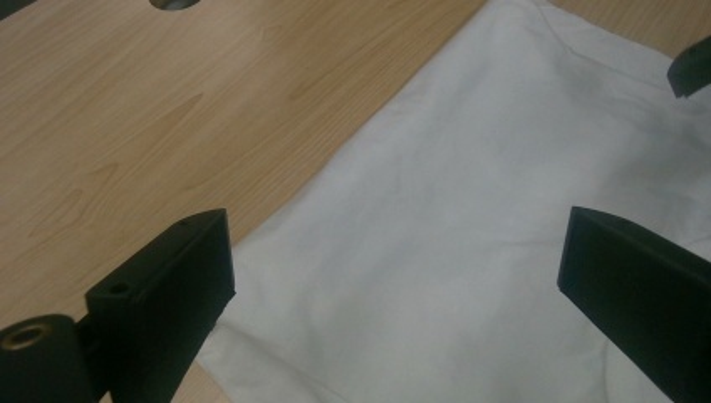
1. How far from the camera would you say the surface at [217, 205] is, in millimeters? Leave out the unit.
217
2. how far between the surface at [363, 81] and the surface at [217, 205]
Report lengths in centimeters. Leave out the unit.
13.0
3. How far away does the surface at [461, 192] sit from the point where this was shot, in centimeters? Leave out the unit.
21.7
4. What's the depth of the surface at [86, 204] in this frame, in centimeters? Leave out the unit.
21.9
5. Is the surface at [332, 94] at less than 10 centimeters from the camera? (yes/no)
no
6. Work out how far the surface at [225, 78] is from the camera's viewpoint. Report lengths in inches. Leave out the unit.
10.2
